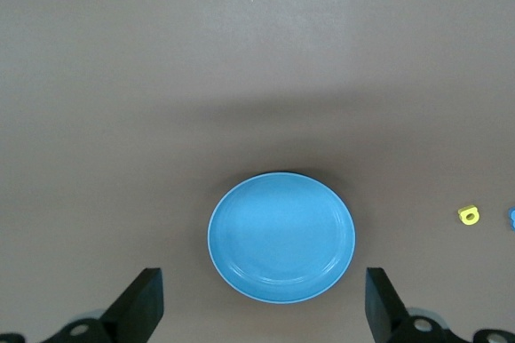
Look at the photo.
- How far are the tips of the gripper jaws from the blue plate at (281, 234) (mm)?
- 321 mm
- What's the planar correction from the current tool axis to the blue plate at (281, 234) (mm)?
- right: 2 mm, down: 89 mm
